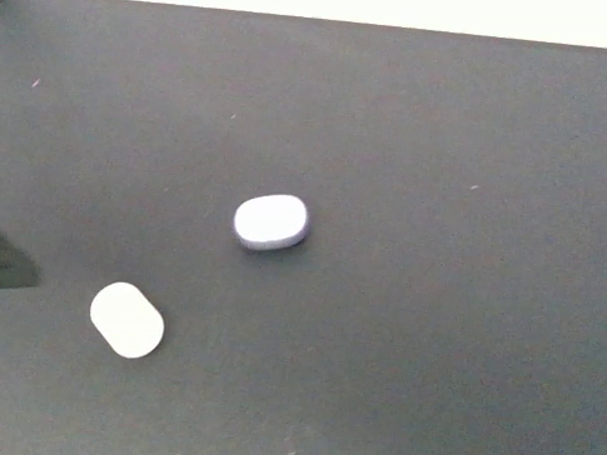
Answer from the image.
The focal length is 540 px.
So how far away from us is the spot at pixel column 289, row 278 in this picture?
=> Around 0.439 m.
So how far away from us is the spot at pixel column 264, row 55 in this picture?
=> Around 0.622 m.
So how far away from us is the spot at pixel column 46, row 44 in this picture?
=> Around 0.677 m.
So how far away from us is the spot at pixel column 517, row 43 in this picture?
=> Around 0.604 m.
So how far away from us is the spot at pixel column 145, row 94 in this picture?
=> Around 0.595 m.
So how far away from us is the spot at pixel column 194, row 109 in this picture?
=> Around 0.572 m.
